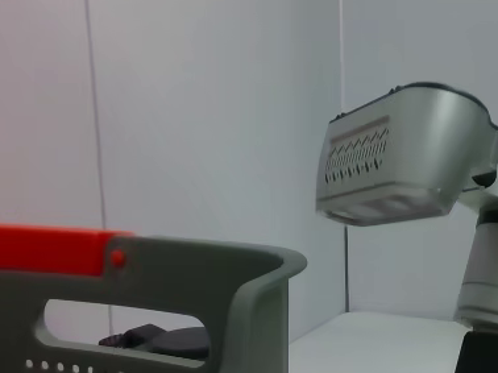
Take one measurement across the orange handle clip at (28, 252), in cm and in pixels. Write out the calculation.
Physical size ≈ 2.4 cm
Edges: (28, 270), (30, 226)
Size in pixels = √((30 − 28)² + (270 − 226)²) = 44 px
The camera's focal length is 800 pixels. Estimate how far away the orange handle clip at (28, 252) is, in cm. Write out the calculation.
Distance from the camera = focal length × physical size ÷ size in pixels = 800 × 2.4 ÷ 44 = 43.6 cm
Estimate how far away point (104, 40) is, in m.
0.581
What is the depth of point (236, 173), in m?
0.736
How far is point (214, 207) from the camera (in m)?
0.708
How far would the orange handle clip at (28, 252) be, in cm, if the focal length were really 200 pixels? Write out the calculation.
Distance from the camera = focal length × physical size ÷ size in pixels = 200 × 2.4 ÷ 44 = 10.9 cm
